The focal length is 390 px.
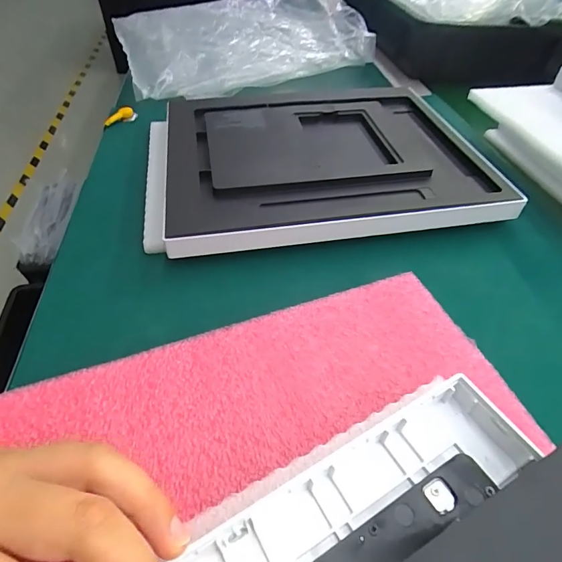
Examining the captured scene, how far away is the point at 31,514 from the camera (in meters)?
0.124

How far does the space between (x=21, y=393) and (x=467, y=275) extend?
0.316m

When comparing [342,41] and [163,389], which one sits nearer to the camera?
[163,389]

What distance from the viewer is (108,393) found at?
21.4cm

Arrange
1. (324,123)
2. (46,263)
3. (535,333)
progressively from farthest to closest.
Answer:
(46,263) > (324,123) > (535,333)

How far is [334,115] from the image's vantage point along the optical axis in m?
0.438

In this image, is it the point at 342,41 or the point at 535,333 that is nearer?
the point at 535,333

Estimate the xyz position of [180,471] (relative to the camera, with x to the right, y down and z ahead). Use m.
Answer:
(-0.049, 0.092, 0.188)

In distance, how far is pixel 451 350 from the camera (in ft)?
0.772

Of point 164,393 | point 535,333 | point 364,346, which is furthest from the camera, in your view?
point 535,333

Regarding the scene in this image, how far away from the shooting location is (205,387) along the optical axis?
8.53 inches

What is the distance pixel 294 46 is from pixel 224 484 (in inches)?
23.99

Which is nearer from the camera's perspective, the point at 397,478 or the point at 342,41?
the point at 397,478

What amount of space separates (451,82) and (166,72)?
0.416 m

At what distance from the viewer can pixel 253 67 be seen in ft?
1.822

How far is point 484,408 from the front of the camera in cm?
18.5

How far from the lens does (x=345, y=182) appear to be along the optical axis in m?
0.344

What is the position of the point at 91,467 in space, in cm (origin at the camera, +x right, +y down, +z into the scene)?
(-7.0, 6.9, 14.2)

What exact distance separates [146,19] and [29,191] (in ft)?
3.747

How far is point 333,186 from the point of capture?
1.126ft

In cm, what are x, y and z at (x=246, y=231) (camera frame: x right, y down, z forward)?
(-2.6, -3.8, 29.7)

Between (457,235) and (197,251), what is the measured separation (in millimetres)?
219

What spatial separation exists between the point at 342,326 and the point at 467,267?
5.39 inches
